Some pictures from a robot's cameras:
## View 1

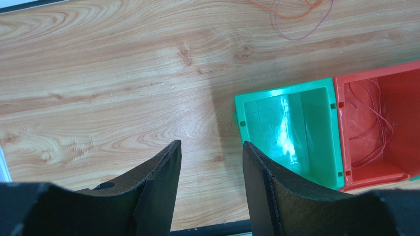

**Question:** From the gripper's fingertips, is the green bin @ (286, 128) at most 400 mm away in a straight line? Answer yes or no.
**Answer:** Yes

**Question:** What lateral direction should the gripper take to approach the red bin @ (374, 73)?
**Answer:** Right

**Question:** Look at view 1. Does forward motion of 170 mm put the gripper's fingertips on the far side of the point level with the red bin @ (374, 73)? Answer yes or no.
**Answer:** Yes

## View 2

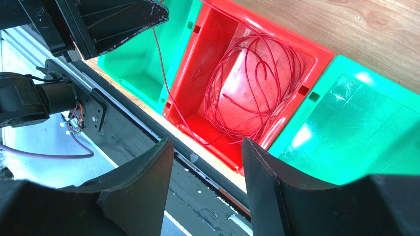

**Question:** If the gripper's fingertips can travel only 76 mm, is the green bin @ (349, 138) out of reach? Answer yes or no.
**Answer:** Yes

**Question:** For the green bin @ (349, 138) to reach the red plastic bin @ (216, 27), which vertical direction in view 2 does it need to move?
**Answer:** Up

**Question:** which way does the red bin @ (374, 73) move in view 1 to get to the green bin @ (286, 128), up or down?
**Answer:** Down

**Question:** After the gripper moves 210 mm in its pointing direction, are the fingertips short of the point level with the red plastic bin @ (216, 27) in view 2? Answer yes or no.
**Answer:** No

